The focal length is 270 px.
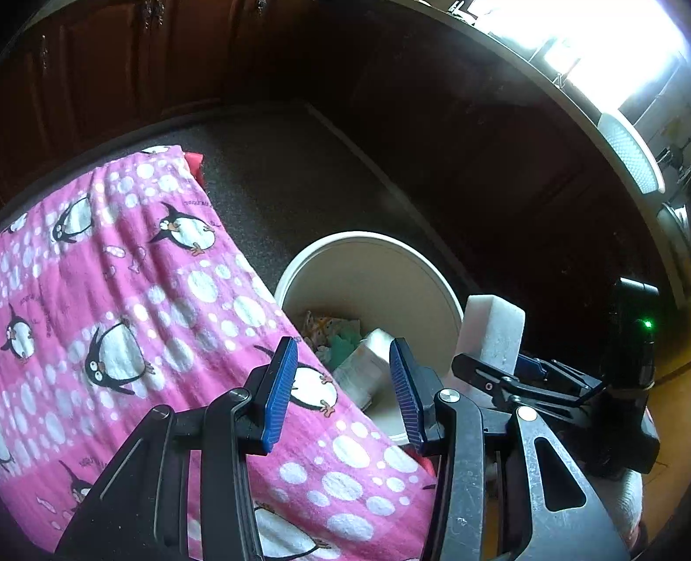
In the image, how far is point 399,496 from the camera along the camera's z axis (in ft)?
0.396

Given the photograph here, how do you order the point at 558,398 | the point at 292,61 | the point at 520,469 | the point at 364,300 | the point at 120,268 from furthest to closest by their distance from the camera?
1. the point at 292,61
2. the point at 364,300
3. the point at 120,268
4. the point at 558,398
5. the point at 520,469

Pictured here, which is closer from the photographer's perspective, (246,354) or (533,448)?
(533,448)

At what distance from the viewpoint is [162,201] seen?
180 millimetres

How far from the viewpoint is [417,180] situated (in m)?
0.995

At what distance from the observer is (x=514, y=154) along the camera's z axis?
0.662 meters

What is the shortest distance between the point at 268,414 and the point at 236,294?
12.3cm

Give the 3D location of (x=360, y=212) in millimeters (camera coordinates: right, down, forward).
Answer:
(58, -264, 1022)

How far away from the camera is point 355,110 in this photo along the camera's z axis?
1035 mm

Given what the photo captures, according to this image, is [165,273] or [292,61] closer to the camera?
[165,273]

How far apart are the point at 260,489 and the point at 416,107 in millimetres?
1087

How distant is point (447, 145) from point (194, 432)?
101.1 cm

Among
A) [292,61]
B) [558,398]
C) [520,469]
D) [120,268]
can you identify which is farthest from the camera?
[292,61]

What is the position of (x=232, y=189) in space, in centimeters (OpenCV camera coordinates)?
(-40.5, -32.7, 86.8)

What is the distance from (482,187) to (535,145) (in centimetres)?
25.6

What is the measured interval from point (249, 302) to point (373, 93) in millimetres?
1101

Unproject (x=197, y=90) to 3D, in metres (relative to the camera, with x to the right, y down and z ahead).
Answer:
(-0.620, -0.802, 0.798)

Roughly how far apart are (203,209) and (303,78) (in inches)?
52.21

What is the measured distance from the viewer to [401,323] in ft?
1.517

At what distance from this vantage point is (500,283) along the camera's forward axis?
3.003 feet

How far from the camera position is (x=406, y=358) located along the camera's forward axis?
0.096m

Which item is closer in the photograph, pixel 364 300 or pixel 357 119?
pixel 364 300

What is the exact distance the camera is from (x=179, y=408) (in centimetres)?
12.5
